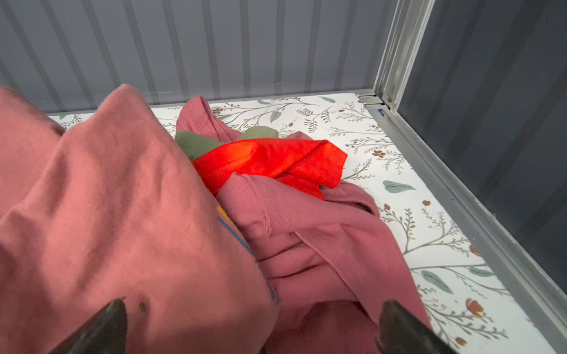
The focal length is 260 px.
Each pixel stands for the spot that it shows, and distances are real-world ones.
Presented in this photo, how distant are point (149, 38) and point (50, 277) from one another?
389 millimetres

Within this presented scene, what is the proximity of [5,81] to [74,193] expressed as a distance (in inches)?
19.02

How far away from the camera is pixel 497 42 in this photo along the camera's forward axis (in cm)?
30.4

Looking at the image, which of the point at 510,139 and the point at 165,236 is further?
the point at 510,139

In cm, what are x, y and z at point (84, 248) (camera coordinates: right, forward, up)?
(-8.5, 10.1, -2.9)

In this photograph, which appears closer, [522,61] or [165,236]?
[165,236]

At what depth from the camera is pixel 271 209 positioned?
0.165 metres

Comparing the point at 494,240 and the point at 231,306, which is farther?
the point at 494,240

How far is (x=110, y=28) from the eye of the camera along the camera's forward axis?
1.161 ft

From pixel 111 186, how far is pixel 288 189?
0.108m

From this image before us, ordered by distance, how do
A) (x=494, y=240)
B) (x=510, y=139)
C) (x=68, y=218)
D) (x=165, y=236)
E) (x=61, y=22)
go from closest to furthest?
(x=68, y=218) < (x=165, y=236) < (x=494, y=240) < (x=510, y=139) < (x=61, y=22)

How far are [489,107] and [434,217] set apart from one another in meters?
0.153

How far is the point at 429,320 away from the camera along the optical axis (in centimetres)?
20.2

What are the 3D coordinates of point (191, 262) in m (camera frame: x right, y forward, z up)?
(-0.046, 0.124, -0.040)

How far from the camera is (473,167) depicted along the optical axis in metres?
0.349

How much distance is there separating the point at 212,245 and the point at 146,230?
3.3 cm

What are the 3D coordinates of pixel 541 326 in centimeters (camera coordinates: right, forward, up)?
(19.0, 21.7, -10.4)

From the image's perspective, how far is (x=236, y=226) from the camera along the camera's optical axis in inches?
6.33

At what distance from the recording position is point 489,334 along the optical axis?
0.654 feet

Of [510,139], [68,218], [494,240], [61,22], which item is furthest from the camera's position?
[61,22]

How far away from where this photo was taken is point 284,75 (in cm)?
45.3

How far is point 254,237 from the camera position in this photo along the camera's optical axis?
0.164 m

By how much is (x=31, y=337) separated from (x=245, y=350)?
9.0cm
